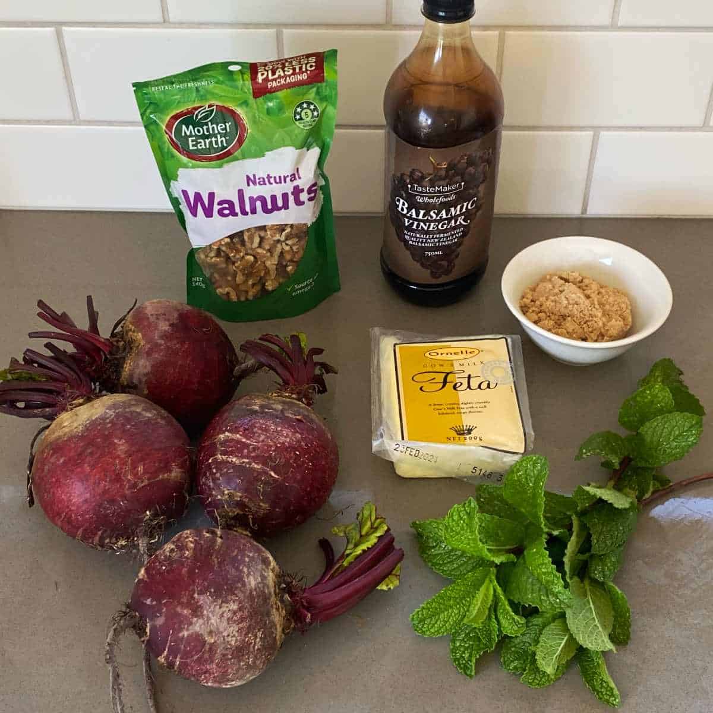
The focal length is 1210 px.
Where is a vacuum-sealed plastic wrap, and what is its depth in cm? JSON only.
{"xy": [448, 403], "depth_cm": 74.1}
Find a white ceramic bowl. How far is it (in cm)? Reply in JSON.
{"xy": [603, 271], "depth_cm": 80.3}
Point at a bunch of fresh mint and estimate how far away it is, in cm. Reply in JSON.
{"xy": [556, 548], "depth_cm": 66.5}
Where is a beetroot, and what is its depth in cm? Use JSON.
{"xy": [243, 599], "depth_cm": 62.6}
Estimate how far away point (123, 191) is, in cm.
89.3
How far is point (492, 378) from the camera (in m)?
0.76
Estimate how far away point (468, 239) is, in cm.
79.0
